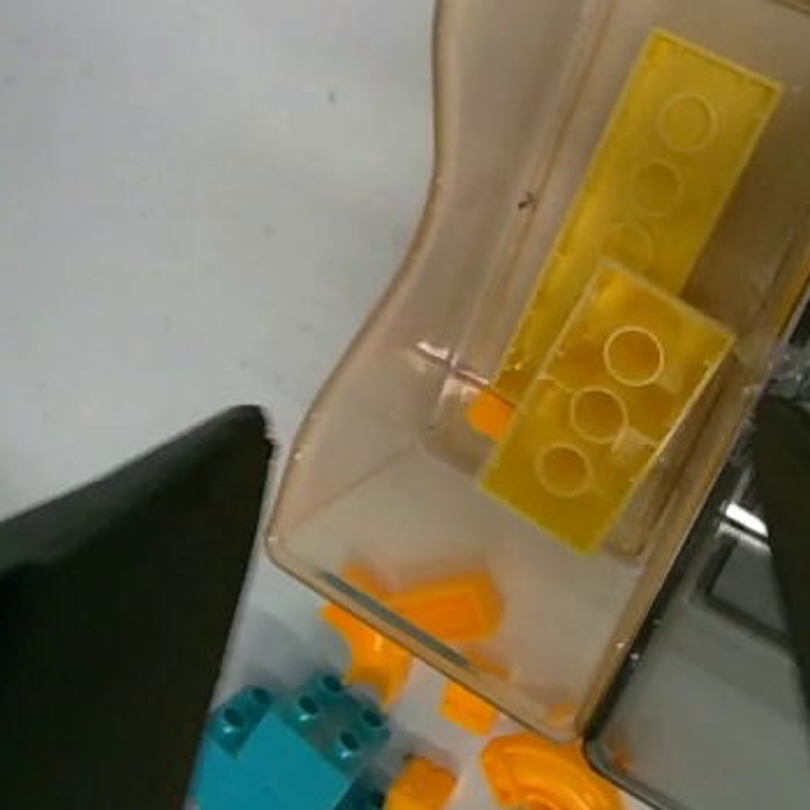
Is a gripper opening of 4 centimeters wide enough to fit around the small yellow lego at (637, 355)? Return a boolean.
true
State which way the small yellow lego at (637, 355) must move sideways for it to be horizontally centred in the photo.
left
Holding the camera still, in which sideways direction must the orange curved lego at (545, 776) be moved to be centred in the image?
left
which way does the orange curved lego at (545, 776) move in the image to get to the small yellow lego at (637, 355), up or down?
up
